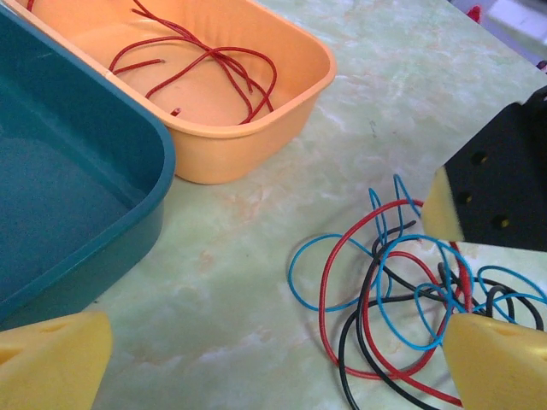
From where the picture was taken, the spot at (127, 116) is about 8 inches away.
Of the spot at (244, 214) and the spot at (516, 223), the one farther from the camera is the spot at (244, 214).
Relative to the camera, the spot at (401, 217) sits at a depth of 10 inches.
The distance from the camera to the spot at (89, 271) is 6 inches.
From the viewpoint of this photo, the spot at (312, 164) is 11 inches away.
Along the camera's viewing axis, the spot at (244, 220) is 9 inches out.
